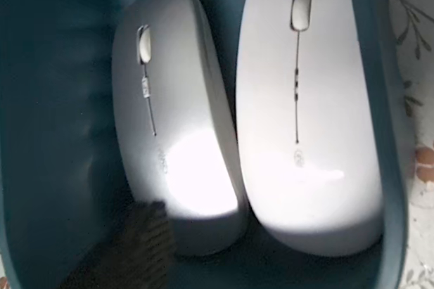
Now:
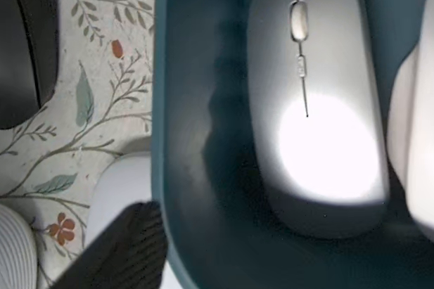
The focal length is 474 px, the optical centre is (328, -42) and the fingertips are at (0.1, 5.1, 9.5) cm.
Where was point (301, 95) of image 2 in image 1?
[149, 115]
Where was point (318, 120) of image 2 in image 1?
[165, 137]
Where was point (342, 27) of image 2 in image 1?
[183, 42]
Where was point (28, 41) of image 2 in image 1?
out of view
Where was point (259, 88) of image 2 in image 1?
[121, 115]
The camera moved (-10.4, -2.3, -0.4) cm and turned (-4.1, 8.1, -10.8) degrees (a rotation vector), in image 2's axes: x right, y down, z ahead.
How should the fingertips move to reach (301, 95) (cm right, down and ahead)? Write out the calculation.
Match in image 1: (149, 115)
Lens distortion: small
Without the rotation = (149, 115) rotated by (4.1, -8.1, 10.8) degrees = (47, 44)
Parallax in x = 47 - 301 = -254 px
Pixels from centre = 47 - 328 = -281 px
Depth = (focal length * move right - pixels from centre * move ahead) / parallax = (474 * (-10.4) - (-281) * (-0.4)) / (-254) = (-4929.6 - 112.4) / (-254) = -5042 / (-254) = 19.9 cm
Right of the camera: about -1.1 cm
Down from the camera: about 5.3 cm
From the fingertips = (right, down, depth) - fingertips = (-1.1, 5.3, 19.9) - (0.1, 5.1, 9.5) = (-1.2, 0.2, 10.4) cm
Would the fingertips close on that exact spot? no
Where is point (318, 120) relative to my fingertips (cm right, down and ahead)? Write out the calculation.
Match in image 1: (165, 137)
Lens distortion: small
Without the rotation = (165, 137) rotated by (4.1, -8.1, 10.8) degrees = (61, 68)
Parallax in x = 61 - 318 = -257 px
Pixels from centre = 61 - 328 = -267 px
Depth = (focal length * move right - pixels from centre * move ahead) / parallax = (474 * (-10.4) - (-267) * (-0.4)) / (-257) = (-4929.6 - 106.8) / (-257) = -5036.4 / (-257) = 19.6 cm
Right of the camera: about -0.4 cm
Down from the camera: about 6.2 cm
From the fingertips = (right, down, depth) - fingertips = (-0.4, 6.2, 19.6) - (0.1, 5.1, 9.5) = (-0.5, 1.1, 10.1) cm
Would the fingertips close on that exact spot? no
